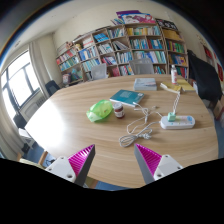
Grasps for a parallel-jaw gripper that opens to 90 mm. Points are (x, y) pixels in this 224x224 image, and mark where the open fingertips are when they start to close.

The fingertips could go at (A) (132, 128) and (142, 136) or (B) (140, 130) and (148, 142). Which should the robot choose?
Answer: B

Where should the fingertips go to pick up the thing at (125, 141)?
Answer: [[132, 134], [136, 143]]

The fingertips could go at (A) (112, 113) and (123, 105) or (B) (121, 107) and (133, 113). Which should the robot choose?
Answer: A

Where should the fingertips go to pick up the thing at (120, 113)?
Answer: [[112, 111], [124, 107]]

